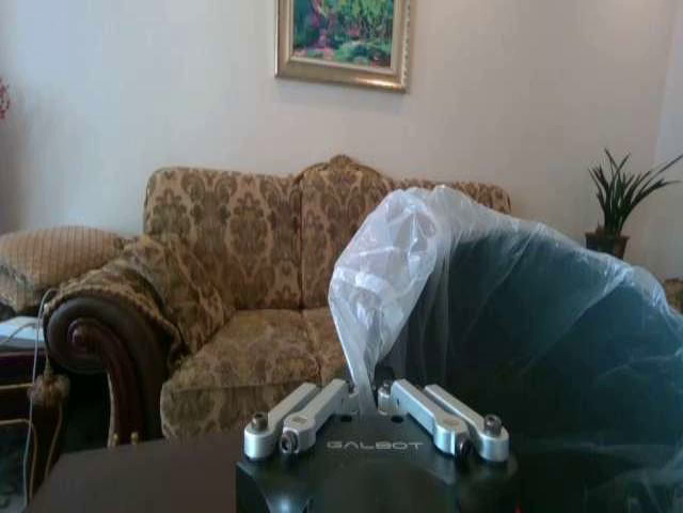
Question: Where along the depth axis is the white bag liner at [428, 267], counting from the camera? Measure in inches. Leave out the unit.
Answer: 8.7

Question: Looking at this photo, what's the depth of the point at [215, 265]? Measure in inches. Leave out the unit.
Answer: 65.8

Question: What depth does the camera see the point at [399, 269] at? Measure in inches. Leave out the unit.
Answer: 8.8

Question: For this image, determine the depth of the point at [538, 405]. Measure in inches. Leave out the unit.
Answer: 10.9

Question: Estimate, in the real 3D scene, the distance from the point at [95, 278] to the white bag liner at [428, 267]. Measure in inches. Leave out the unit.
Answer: 49.8

